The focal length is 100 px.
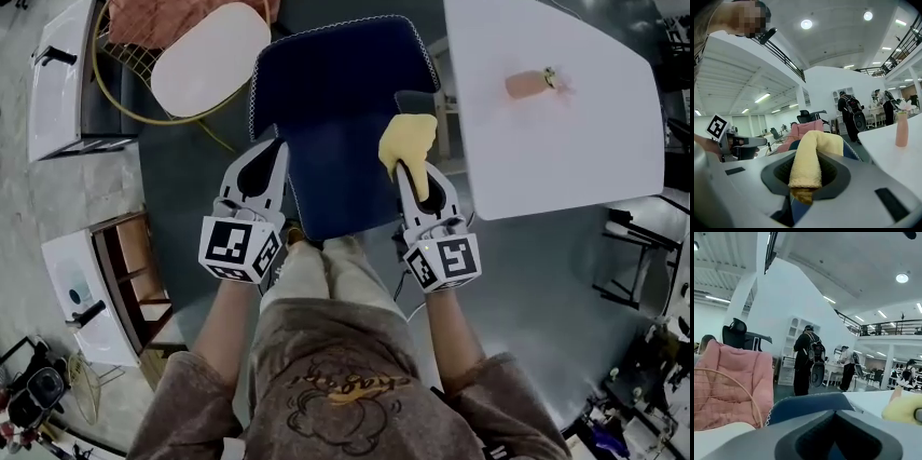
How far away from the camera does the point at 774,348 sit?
9.705 ft

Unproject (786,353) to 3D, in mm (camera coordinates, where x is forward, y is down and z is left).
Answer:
(3019, 191, 613)

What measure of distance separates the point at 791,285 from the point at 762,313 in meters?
1.265

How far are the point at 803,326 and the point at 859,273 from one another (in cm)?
509.0

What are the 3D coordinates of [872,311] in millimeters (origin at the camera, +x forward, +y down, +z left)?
(7283, -3002, -5065)

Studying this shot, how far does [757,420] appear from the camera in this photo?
21.17 inches

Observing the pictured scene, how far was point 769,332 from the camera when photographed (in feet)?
9.591

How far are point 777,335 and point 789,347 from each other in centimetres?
48.0

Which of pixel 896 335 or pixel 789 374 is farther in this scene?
pixel 896 335

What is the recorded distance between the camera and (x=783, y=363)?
7.910 feet

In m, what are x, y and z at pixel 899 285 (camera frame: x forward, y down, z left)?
(4.112, -3.705, -4.886)

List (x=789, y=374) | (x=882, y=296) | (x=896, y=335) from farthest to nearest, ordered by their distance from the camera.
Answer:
1. (x=882, y=296)
2. (x=896, y=335)
3. (x=789, y=374)

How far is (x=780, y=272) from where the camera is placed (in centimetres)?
302.2

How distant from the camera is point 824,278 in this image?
651.6 cm

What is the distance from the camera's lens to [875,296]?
5.900m

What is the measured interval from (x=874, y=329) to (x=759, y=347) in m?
6.533

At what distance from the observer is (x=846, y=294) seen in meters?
7.311

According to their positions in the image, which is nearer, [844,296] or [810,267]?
[810,267]

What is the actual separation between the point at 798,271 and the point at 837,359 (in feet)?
11.549

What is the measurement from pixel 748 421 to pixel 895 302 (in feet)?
26.355

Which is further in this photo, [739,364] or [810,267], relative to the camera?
[810,267]

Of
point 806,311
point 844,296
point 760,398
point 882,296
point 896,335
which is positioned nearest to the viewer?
point 760,398

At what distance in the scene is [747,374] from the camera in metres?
0.926
